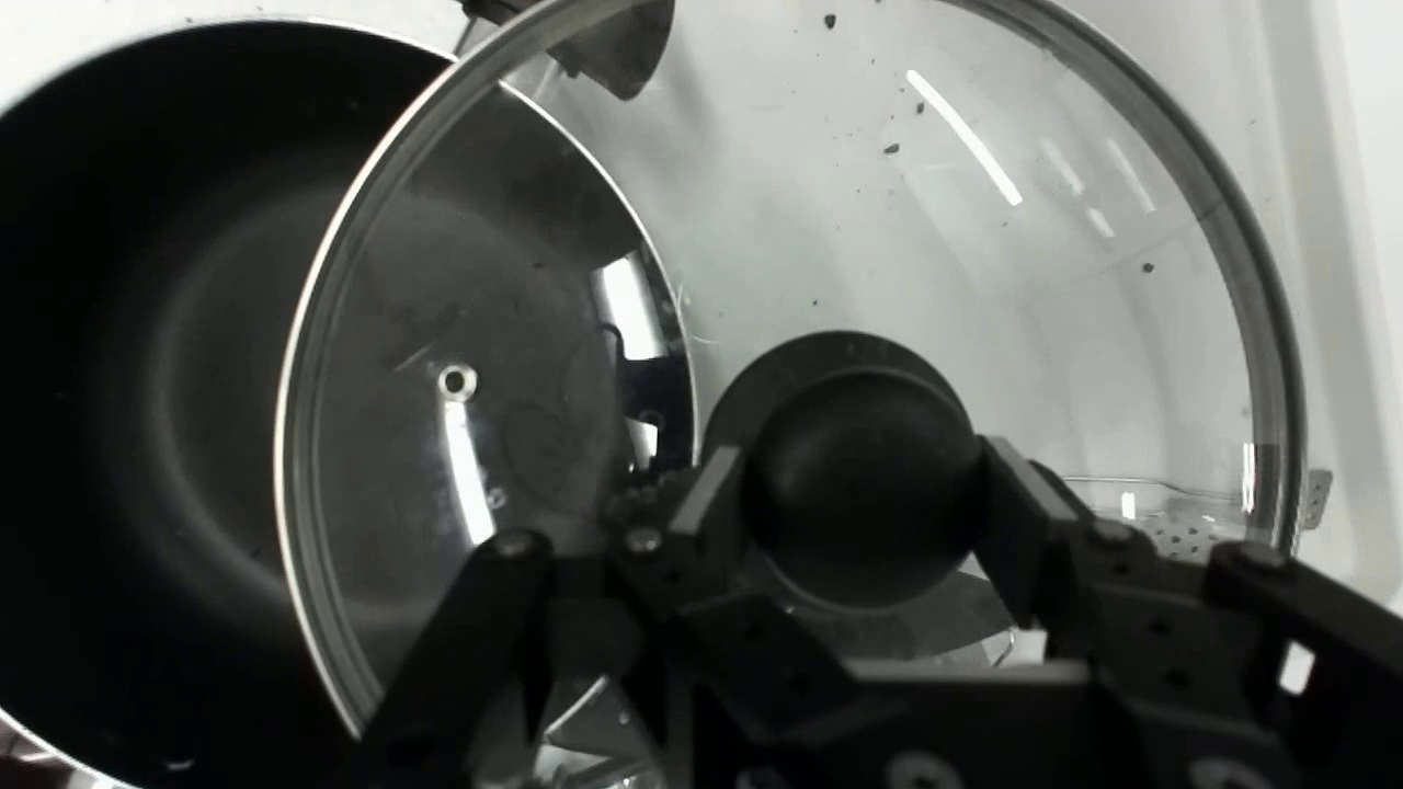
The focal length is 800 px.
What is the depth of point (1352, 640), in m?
0.100
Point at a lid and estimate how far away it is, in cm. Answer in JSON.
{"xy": [908, 171], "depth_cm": 37.9}
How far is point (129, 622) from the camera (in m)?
0.321
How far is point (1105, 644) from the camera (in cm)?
8.9
